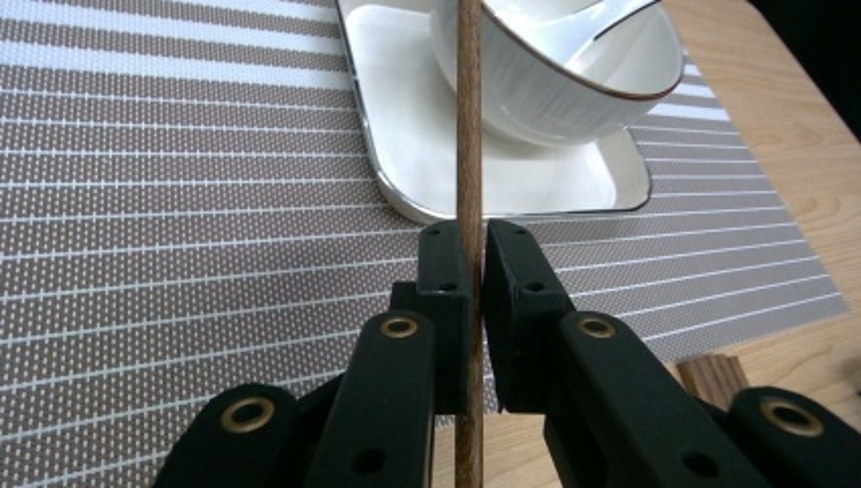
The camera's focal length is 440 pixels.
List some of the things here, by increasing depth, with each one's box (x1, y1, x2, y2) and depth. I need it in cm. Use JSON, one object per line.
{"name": "striped woven placemat", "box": [0, 0, 845, 486], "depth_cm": 15.5}
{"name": "white bowl", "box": [430, 0, 684, 146], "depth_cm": 15.6}
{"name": "brown wooden block", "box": [676, 354, 749, 411], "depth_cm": 20.1}
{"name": "white rectangular tray", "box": [337, 0, 650, 224], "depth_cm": 21.1}

